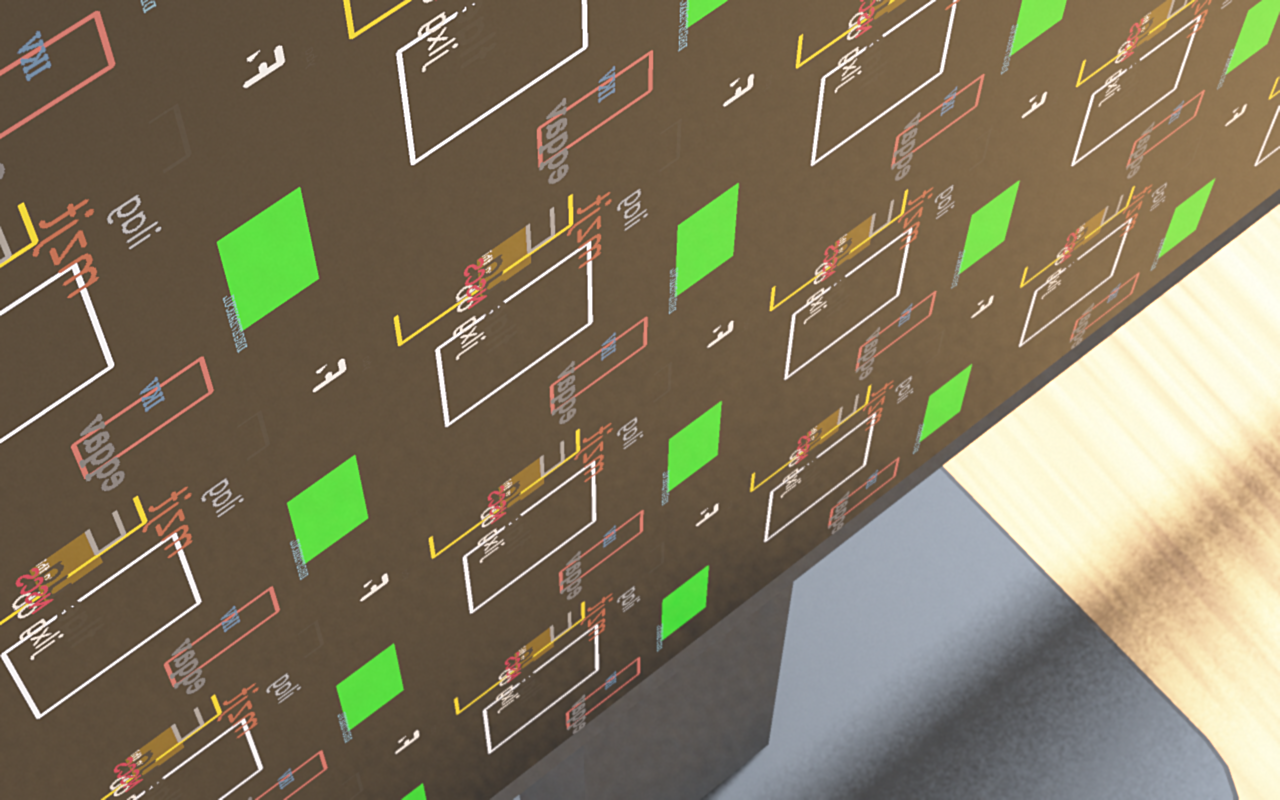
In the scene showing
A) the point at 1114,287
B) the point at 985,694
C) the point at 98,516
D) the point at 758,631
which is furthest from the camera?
the point at 985,694

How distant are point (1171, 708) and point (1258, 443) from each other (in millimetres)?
82

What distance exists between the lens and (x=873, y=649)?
623mm

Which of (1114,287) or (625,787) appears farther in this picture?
(625,787)

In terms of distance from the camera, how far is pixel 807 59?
0.321 meters

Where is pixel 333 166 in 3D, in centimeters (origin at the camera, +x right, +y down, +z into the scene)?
(-3.1, -2.4, 26.3)

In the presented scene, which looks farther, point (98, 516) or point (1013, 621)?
point (1013, 621)

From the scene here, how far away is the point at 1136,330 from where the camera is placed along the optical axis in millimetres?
675

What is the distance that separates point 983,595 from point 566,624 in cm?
23.4

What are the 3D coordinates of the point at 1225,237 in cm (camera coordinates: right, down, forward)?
(11.7, -3.3, 51.8)

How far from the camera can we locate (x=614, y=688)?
1.507ft

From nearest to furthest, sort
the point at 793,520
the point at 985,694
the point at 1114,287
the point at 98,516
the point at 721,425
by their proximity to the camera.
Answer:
the point at 98,516 < the point at 721,425 < the point at 793,520 < the point at 1114,287 < the point at 985,694

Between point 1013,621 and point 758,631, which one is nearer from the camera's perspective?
point 758,631

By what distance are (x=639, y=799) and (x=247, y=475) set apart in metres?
0.283

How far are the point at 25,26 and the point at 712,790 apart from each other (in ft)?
1.371

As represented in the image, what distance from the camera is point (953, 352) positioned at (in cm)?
45.0

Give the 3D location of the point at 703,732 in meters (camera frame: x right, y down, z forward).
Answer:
(0.014, 0.072, 0.564)

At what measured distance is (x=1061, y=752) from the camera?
0.612 meters

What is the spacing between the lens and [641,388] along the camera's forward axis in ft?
1.193

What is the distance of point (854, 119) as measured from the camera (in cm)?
34.5

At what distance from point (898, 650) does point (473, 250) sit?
0.345m

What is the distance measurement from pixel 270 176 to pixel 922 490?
40.4 centimetres

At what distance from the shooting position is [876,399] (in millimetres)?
440
